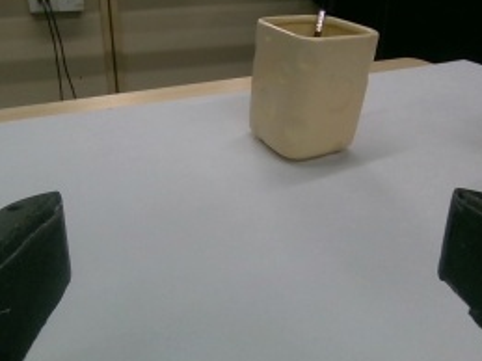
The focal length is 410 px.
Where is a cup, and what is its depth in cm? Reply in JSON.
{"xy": [313, 84], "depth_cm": 31.5}
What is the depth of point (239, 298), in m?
0.226
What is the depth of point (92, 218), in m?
0.283
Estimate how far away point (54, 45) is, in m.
1.367
